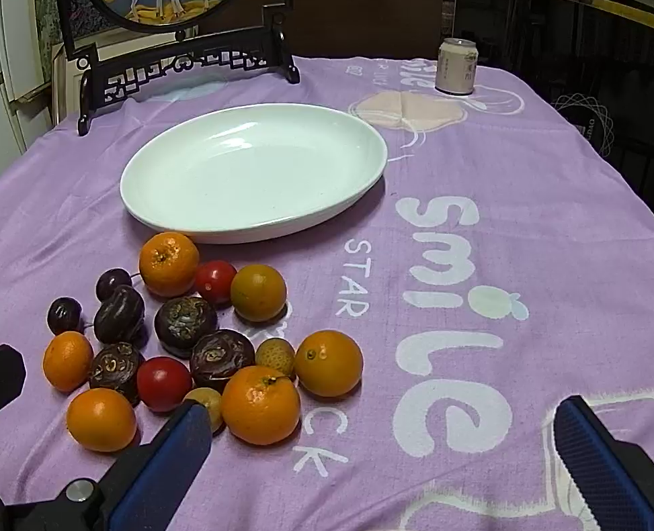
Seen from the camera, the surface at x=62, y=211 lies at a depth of 38.2 centimetres.
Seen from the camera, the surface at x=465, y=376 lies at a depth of 22.7 centimetres.
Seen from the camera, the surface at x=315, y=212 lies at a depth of 30.1 centimetres.
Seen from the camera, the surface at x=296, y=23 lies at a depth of 120.9 centimetres.
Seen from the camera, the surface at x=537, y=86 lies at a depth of 116.2 centimetres.
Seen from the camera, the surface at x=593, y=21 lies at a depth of 97.7 centimetres.
